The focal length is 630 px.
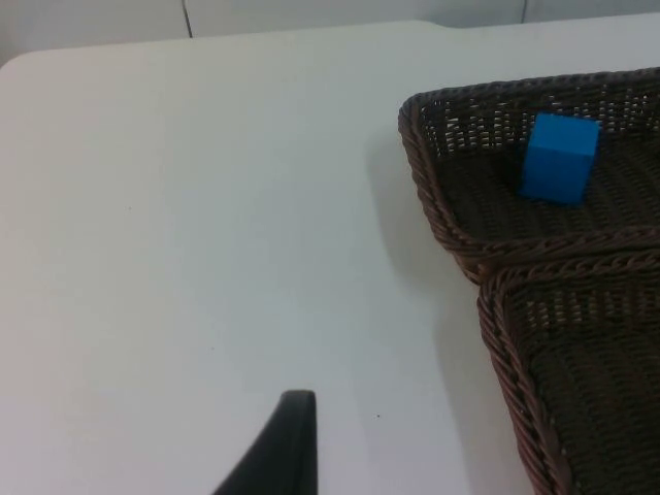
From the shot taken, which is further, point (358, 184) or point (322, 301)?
point (358, 184)

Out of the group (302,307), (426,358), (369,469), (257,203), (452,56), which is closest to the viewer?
(369,469)

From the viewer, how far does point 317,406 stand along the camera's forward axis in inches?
16.96

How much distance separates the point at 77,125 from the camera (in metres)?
0.641

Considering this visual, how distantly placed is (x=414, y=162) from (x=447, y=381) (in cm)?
16.7

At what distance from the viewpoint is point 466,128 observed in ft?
1.816

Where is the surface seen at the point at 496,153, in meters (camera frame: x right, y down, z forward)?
(0.145, -0.095, 0.567)

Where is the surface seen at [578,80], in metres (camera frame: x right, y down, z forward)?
(0.209, -0.153, 0.546)

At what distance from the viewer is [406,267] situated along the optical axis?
507 millimetres

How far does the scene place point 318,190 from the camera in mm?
569

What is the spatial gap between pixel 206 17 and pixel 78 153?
9.04 inches

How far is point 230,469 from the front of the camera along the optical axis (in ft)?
1.328

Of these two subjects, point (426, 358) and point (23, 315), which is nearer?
point (426, 358)

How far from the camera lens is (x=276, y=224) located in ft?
1.780

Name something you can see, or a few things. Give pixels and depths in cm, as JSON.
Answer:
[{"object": "blue cube", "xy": [558, 158], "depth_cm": 49.3}]

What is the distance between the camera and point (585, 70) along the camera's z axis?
0.677 metres

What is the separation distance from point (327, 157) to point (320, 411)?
0.862ft

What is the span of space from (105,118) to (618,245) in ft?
1.623
